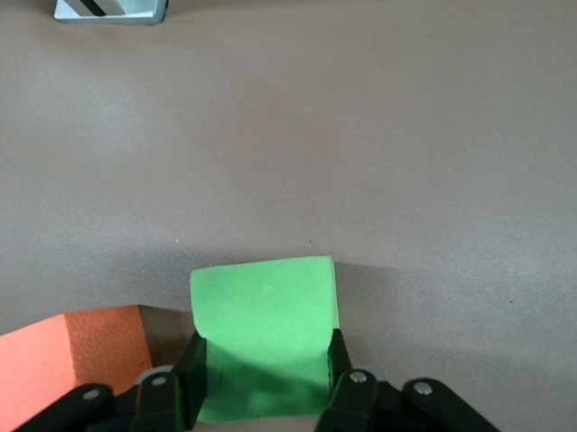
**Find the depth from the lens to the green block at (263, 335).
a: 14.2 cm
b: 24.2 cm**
a: 14.2 cm

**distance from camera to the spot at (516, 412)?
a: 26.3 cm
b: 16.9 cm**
b: 16.9 cm

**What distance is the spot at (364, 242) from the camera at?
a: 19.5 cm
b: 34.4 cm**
a: 19.5 cm

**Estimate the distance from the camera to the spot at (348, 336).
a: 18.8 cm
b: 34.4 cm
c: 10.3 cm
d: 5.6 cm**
a: 18.8 cm

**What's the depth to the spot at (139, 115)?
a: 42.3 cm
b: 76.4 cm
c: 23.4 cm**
c: 23.4 cm

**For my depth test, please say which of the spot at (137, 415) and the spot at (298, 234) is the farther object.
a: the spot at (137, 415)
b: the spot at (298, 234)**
b: the spot at (298, 234)

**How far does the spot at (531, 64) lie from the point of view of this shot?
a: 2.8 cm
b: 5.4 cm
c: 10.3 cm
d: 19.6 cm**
d: 19.6 cm

